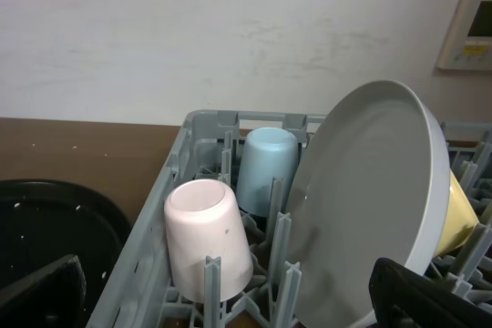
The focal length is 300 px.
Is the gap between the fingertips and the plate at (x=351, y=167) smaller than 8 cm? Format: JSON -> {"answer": false}
